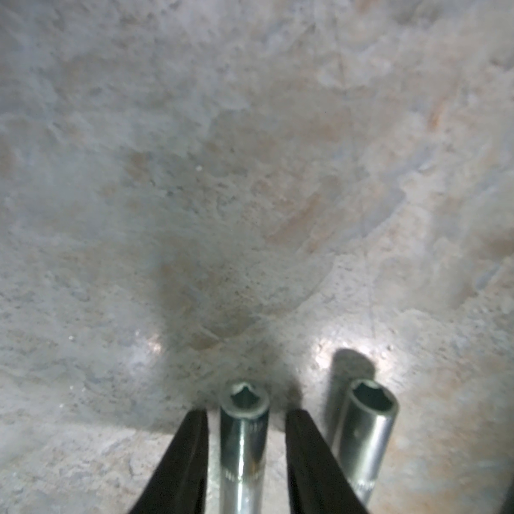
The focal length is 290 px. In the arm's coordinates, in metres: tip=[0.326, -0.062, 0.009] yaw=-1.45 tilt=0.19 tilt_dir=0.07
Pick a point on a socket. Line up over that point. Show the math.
Socket: pixel (243, 449)
Going straight down, the gripper lands at: (247, 424)
Gap right in the image ≈ -0.002 m
Gap up in the image ≈ 0.003 m
Image right, in the arm's axes = (cos(yaw), sin(yaw)) = (cos(-1.45), sin(-1.45)) = (0.121, -0.993)
Image up, in the arm's axes = (-sin(yaw), cos(yaw)) = (0.993, 0.121)
Move = gap right · image right + gap up · image up = -0.002 · (0.121, -0.993) + 0.003 · (0.993, 0.121) = (0.003, 0.002) m
Target = tip + move = (0.326, -0.062) + (0.003, 0.002) = (0.329, -0.060) m
Distance to move = √(0.003² + 0.002²) = 0.004 m
Already lined up (within 0.02 m)? 0.004 < 0.02, so yes
